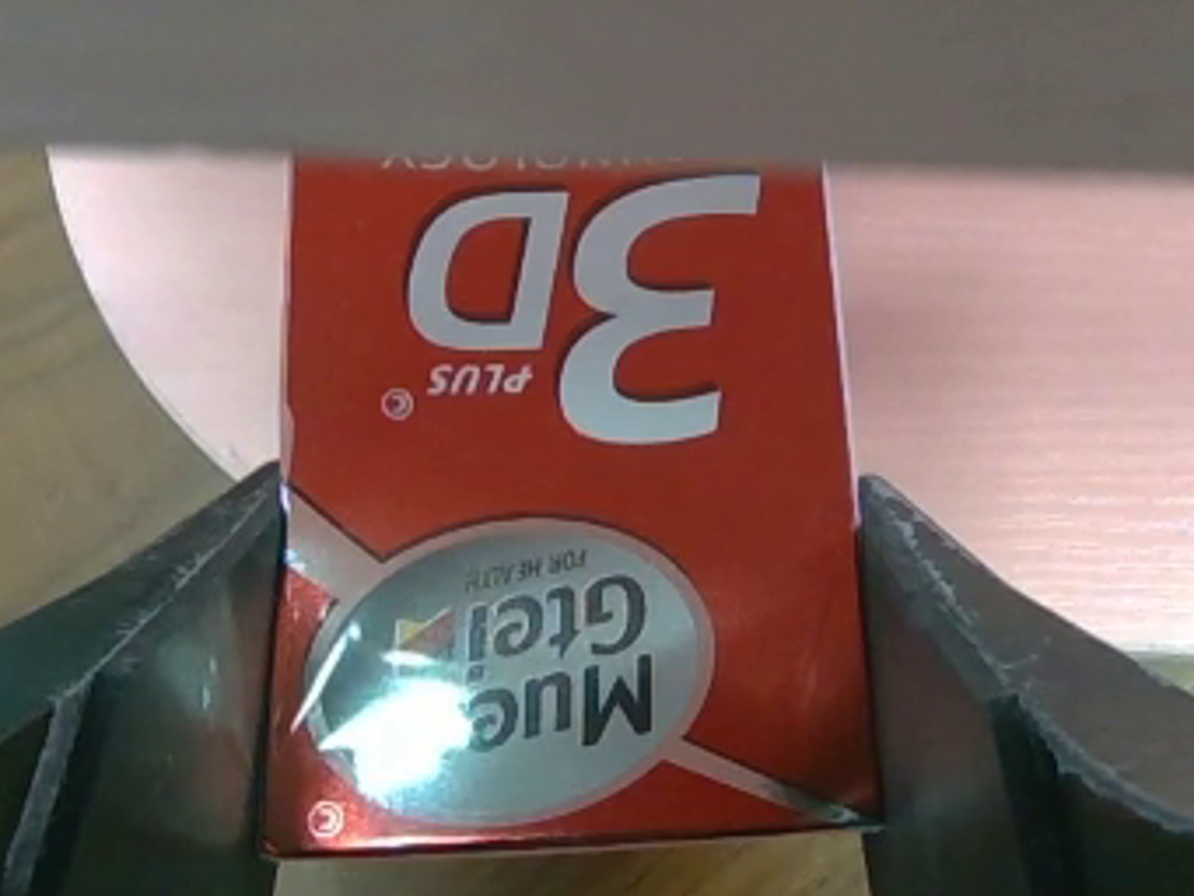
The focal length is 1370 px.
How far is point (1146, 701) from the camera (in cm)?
8.6
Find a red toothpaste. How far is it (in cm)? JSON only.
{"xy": [568, 617], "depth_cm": 12.6}
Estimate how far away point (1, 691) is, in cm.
8.6
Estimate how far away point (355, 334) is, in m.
0.136
